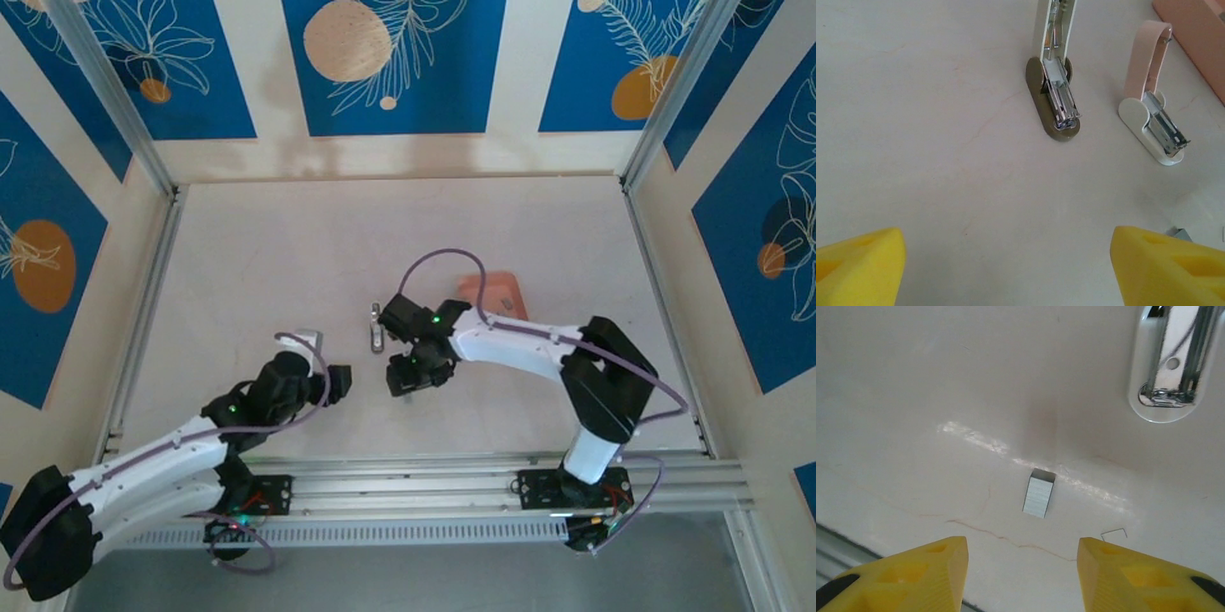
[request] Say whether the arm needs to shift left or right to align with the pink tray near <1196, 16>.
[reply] right
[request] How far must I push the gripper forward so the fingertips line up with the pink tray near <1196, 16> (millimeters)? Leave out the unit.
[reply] 227
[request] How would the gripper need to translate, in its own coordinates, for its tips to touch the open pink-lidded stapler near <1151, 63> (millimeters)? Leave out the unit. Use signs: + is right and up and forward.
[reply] [101, 38, 125]
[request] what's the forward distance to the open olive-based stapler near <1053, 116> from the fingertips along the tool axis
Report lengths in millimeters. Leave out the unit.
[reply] 118
